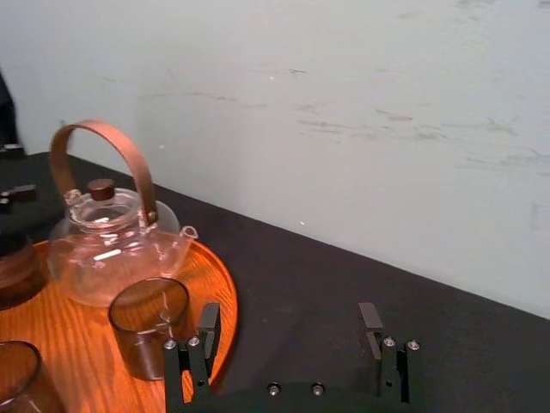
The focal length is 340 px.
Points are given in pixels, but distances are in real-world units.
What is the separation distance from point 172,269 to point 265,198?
0.200m

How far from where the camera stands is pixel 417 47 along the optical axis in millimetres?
324

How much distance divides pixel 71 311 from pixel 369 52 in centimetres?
41.6

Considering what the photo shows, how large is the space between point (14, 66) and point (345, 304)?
0.960 meters

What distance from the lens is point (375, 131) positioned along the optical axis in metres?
0.379

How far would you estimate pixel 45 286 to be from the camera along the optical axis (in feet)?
1.286

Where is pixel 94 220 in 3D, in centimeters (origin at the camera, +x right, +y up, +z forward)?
(-18.6, -0.9, 34.4)

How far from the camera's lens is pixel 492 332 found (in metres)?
0.333

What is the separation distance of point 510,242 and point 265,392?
1.091 feet

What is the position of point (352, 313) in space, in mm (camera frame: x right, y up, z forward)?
(80, -108, 358)

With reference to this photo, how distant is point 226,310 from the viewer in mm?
356

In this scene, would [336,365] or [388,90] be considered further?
[388,90]

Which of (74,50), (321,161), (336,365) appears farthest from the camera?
(74,50)

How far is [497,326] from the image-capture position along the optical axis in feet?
1.114

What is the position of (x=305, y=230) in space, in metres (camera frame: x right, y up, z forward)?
(0.041, -0.027, 0.496)

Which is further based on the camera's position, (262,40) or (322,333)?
(262,40)

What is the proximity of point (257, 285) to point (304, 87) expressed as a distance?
0.798 feet

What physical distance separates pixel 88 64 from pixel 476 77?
0.659 meters

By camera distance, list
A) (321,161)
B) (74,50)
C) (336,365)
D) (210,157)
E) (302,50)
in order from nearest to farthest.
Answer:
(336,365), (302,50), (321,161), (210,157), (74,50)

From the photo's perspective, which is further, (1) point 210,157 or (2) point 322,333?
(1) point 210,157

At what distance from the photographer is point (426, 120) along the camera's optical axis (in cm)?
34.4

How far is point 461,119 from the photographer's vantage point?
1.071 ft

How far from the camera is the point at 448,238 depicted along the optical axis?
1.250 ft
